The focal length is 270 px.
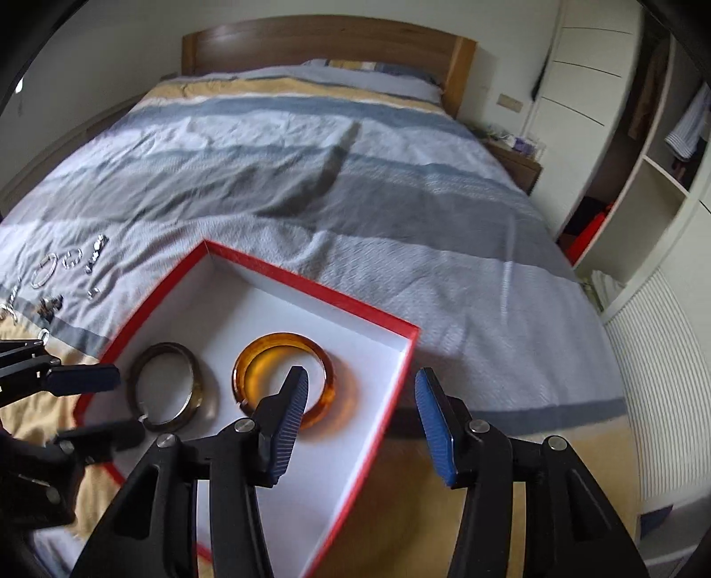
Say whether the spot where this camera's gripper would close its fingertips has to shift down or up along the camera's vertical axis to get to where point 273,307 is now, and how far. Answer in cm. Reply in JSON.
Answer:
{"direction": "up", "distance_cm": 3.3}

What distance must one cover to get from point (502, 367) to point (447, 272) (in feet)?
0.37

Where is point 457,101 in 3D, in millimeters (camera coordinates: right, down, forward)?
(557, -1173, 1203)

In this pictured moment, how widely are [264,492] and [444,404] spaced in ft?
0.46

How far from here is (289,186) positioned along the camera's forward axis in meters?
0.33

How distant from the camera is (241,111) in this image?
0.66 meters

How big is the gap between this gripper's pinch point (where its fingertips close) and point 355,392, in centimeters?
7.0

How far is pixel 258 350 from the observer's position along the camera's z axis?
7.60 inches

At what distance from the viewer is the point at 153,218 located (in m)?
0.28

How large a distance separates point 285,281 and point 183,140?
1.984 feet

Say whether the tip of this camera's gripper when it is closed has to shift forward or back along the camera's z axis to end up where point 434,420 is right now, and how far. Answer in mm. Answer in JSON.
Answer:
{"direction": "back", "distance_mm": 43}

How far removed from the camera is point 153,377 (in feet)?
0.56

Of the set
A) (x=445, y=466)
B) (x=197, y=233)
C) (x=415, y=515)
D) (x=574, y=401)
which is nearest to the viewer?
(x=445, y=466)

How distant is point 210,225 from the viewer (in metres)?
0.27

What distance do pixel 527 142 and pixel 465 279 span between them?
1515mm

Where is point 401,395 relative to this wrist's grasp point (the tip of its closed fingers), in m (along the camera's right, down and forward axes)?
(0.028, 0.030, 0.061)

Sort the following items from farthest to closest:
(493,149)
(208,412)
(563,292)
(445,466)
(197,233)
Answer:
(493,149)
(563,292)
(197,233)
(208,412)
(445,466)

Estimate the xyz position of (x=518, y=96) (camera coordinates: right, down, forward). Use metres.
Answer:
(0.997, -1.312, 1.147)

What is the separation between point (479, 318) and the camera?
0.791 ft

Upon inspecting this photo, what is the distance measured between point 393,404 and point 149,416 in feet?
0.60

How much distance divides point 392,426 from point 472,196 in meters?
0.38

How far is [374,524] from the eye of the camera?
0.13 meters

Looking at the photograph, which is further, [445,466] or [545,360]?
[545,360]

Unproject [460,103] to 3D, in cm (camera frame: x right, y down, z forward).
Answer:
(58.0, -117.5, 122.2)

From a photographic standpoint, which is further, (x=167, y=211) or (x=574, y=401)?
(x=167, y=211)

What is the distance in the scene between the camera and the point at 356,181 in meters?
0.38

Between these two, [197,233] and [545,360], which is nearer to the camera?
[545,360]
